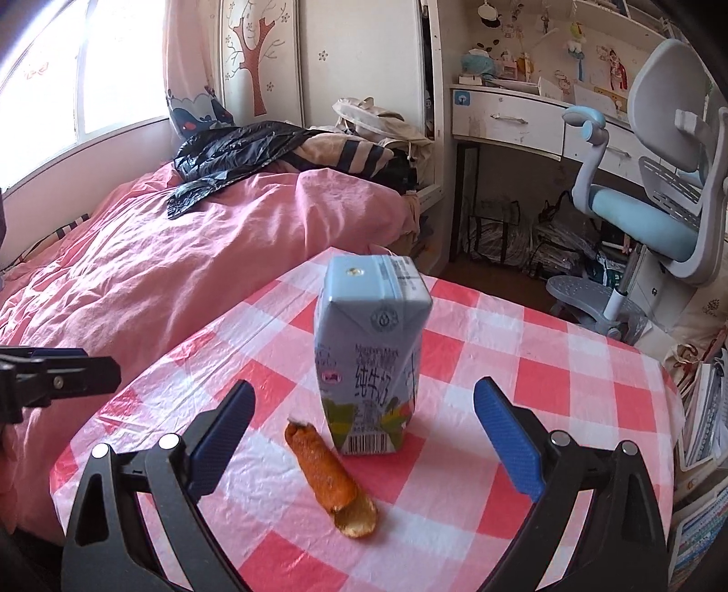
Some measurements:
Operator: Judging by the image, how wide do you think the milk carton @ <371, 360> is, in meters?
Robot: 0.052 m.
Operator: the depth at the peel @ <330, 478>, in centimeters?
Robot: 14.6 cm.
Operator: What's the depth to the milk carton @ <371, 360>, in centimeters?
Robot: 12.9 cm.
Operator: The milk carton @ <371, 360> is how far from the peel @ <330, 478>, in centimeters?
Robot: 8.5 cm.
